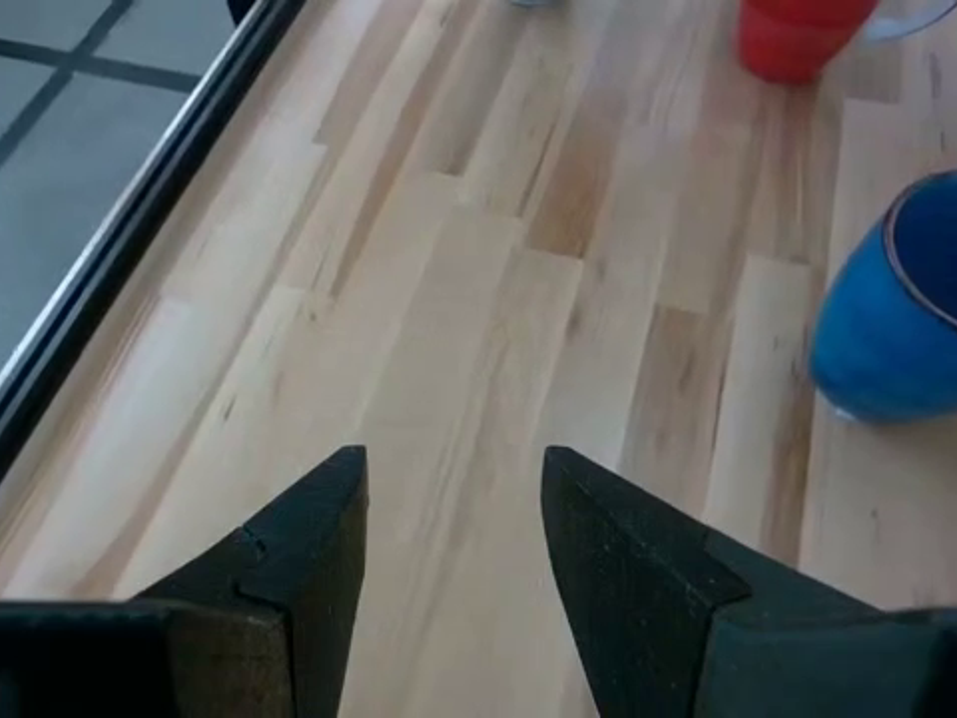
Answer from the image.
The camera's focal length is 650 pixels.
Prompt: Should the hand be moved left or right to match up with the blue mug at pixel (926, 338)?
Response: right

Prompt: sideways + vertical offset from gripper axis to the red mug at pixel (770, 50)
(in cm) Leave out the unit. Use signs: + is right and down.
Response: (22.5, -10.5)

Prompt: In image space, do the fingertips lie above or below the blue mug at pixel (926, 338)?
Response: below

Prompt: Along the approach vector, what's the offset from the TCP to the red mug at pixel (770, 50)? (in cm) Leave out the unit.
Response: 36.3

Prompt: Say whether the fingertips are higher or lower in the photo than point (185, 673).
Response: higher

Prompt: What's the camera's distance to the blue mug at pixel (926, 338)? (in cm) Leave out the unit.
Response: 24.8

